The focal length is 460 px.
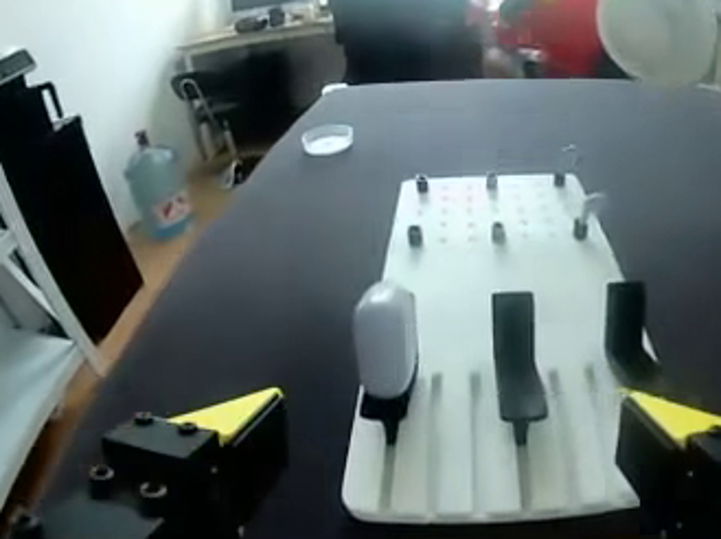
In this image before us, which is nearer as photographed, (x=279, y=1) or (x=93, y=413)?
(x=93, y=413)

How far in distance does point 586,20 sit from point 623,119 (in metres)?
1.199

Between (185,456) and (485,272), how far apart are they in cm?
24.8

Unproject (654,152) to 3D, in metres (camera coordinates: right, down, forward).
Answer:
(0.308, -0.122, 0.405)

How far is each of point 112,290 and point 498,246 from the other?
5.349 ft

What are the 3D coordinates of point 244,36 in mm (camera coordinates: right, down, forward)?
(-641, -1158, 2096)

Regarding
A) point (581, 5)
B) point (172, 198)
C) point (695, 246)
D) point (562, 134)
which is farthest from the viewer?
point (172, 198)

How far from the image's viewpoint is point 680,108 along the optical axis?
19.87 inches

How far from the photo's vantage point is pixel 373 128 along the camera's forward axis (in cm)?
56.1

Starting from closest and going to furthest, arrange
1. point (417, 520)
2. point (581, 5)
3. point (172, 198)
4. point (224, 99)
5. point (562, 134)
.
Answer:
point (417, 520), point (562, 134), point (581, 5), point (172, 198), point (224, 99)

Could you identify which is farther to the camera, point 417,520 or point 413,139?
point 413,139

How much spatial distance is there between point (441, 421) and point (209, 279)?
8.71 inches

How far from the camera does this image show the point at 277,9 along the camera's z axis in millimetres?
2105

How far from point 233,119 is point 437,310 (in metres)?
2.385

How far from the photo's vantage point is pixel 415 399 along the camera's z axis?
0.731ft

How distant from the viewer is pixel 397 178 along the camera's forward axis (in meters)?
0.438

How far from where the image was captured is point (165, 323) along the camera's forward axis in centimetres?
31.7

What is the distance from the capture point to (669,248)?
28.0 cm

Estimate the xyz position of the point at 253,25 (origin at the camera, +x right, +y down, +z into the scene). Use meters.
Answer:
(-0.604, -1.224, 2.098)

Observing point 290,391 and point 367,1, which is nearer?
point 290,391

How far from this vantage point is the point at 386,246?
34.7 centimetres

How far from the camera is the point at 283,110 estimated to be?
2.630 metres

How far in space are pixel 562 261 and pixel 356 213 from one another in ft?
0.593
